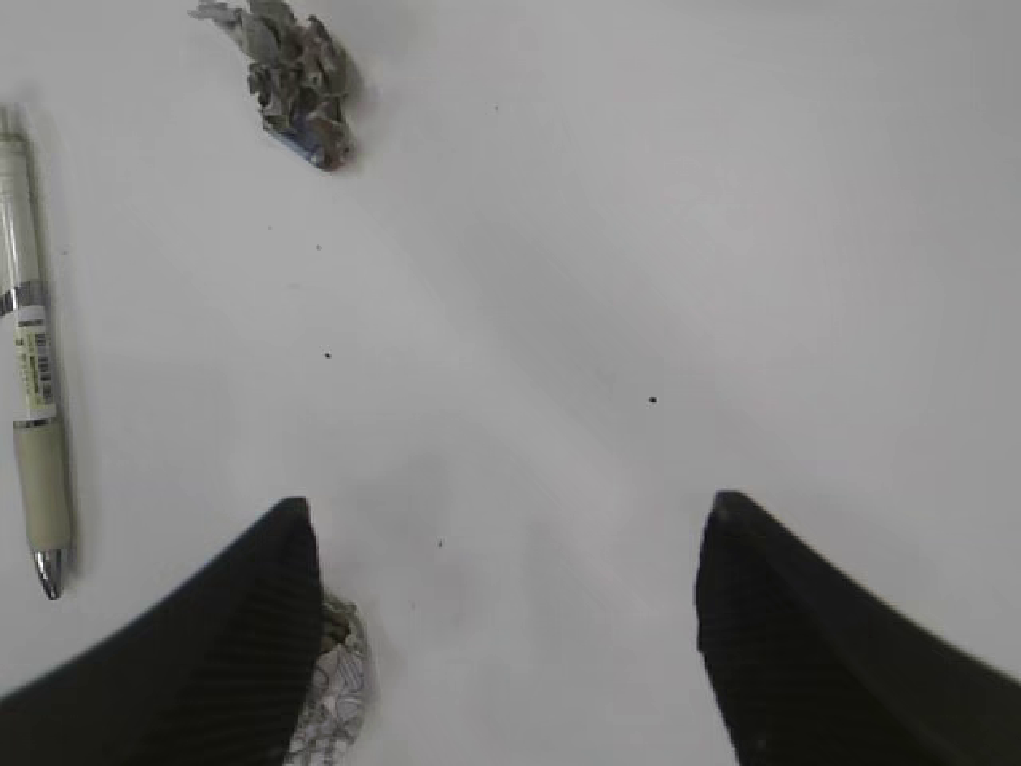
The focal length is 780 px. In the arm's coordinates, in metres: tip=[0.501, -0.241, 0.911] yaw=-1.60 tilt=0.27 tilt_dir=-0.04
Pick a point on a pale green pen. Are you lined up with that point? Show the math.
Pale green pen: at (31, 358)
Going straight down, the gripper lands at: (498, 372)
Error right in the picture ≈ -0.136 m
Error up in the picture ≈ 0.007 m
Picture right, in the arm's axes = (cos(yaw), sin(yaw)) = (cos(-1.60), sin(-1.60)) = (-0.029, -1.000)
Picture up, in the arm's axes = (-sin(yaw), cos(yaw)) = (1.000, -0.029)
Move = error right · picture right + error up · picture up = -0.136 · (-0.029, -1.000) + 0.007 · (1.000, -0.029) = (0.011, 0.136) m
New position = tip + move = (0.501, -0.241) + (0.011, 0.136) = (0.512, -0.105) m
Distance to move = √(0.011² + 0.136²) = 0.136 m
Lined up (within 0.02 m)? 0.136 ≥ 0.02, so no
